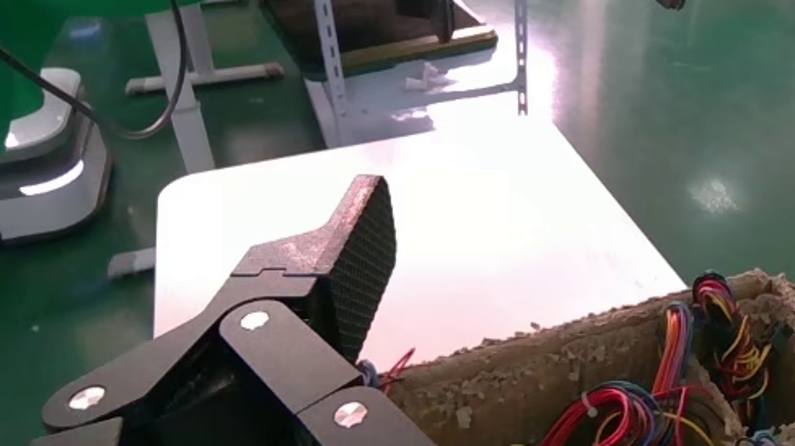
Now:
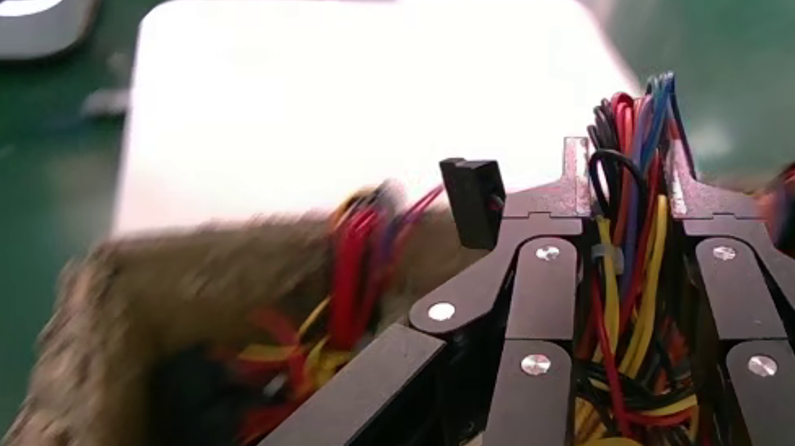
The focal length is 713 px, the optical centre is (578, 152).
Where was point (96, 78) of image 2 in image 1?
[118, 241]
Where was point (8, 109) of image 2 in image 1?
[39, 285]
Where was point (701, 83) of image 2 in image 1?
[695, 151]
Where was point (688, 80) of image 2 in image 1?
[676, 151]
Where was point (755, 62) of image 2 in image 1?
[738, 123]
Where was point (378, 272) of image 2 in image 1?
hidden
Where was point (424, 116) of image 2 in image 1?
[414, 247]
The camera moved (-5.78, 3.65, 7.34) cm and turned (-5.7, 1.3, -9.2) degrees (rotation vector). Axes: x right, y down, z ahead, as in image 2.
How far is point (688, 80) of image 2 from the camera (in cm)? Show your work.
Match in image 1: (676, 151)
Lens distortion: small
Without the rotation = (676, 151) rotated by (5.7, -1.3, 9.2) degrees = (665, 95)
Shift in x = 665 - 688 = -23 px
Pixels from centre = 665 - 578 = 87 px
Depth = (focal length * move right - pixels from centre * move ahead) / shift = (713 * (-5.78) - 87 * 7.34) / (-23) = (-4121.14 - 638.58) / (-23) = -4759.72 / (-23) = 206.9 cm
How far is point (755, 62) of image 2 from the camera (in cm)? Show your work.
Match in image 1: (738, 123)
Lens distortion: small
Without the rotation = (738, 123) rotated by (5.7, -1.3, 9.2) degrees = (731, 77)
Shift in x = 731 - 755 = -24 px
Pixels from centre = 731 - 578 = 153 px
Depth = (focal length * move right - pixels from centre * move ahead) / shift = (713 * (-5.78) - 153 * 7.34) / (-24) = (-4121.14 - 1123.02) / (-24) = -5244.16 / (-24) = 218.5 cm
